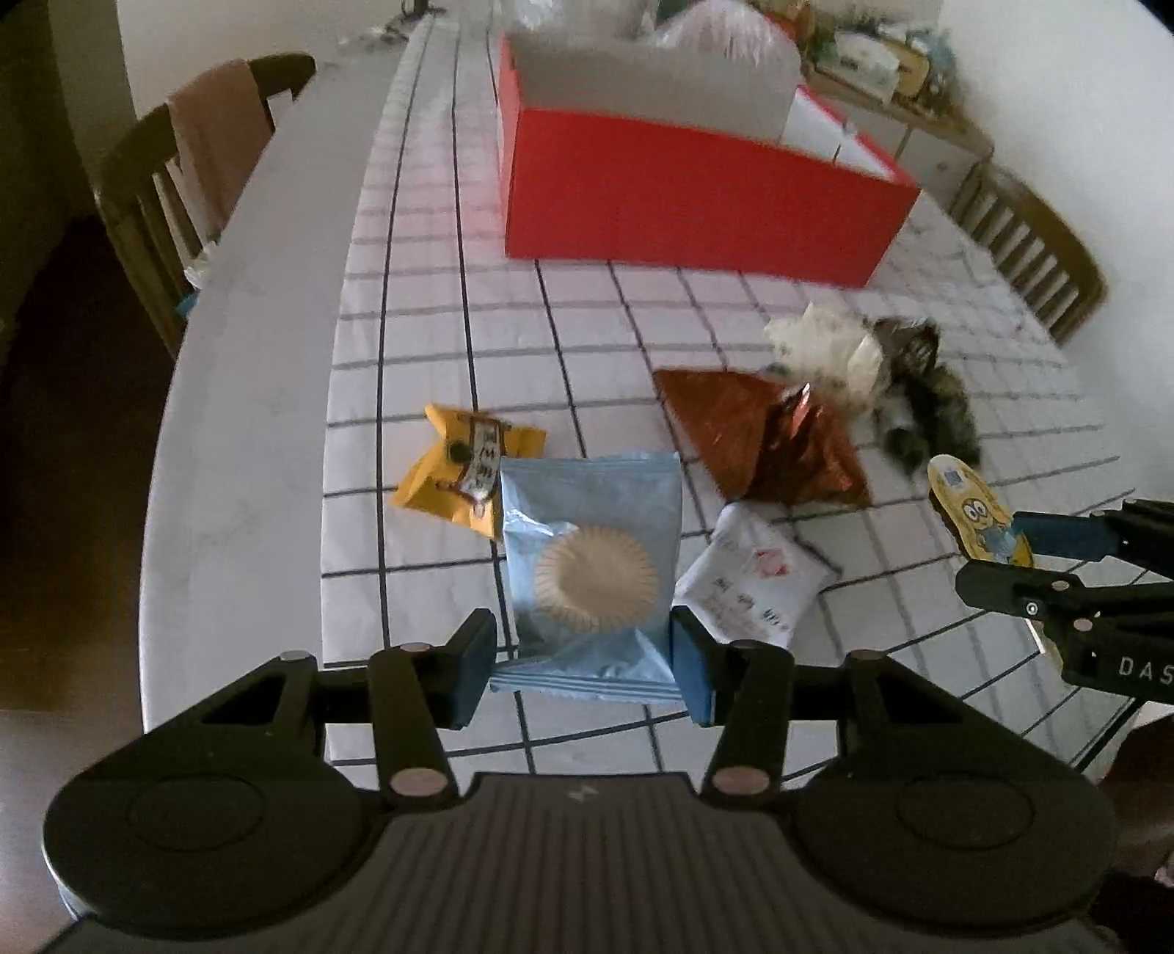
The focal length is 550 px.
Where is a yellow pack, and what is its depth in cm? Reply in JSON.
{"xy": [976, 514], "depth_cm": 18.6}
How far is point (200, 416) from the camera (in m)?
0.236
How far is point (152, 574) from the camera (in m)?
0.191
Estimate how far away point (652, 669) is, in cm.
13.6
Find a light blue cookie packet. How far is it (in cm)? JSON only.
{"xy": [591, 566], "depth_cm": 14.6}
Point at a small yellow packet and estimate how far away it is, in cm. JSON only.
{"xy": [470, 470], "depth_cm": 21.6}
